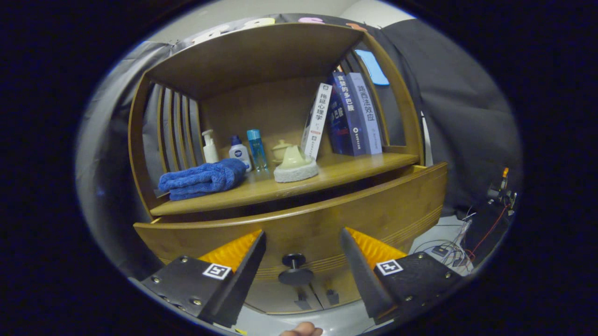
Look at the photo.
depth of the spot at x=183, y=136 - 33.9cm
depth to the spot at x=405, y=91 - 19.9cm
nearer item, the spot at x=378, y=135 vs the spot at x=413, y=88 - the spot at x=378, y=135
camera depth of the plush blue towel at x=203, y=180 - 23.3cm
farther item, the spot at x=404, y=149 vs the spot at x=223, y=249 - the spot at x=404, y=149
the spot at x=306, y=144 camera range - 37.7cm
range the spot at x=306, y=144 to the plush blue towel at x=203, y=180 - 25.5cm
